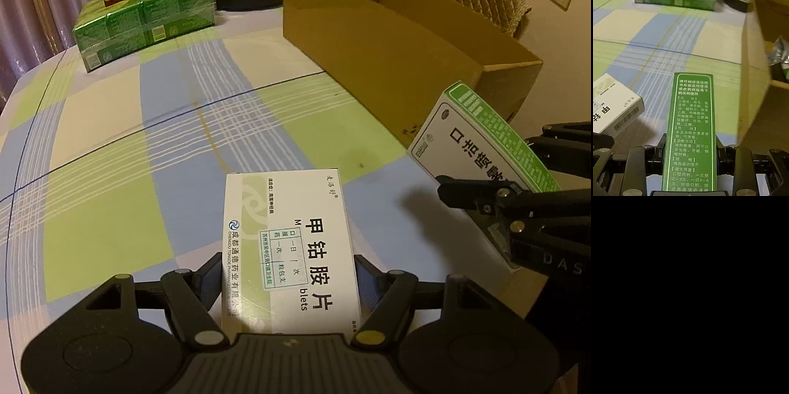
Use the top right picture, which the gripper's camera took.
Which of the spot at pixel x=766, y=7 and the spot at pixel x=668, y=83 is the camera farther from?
the spot at pixel x=766, y=7
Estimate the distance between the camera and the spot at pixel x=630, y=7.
53.6 cm
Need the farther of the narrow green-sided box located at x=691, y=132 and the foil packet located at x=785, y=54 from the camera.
the foil packet
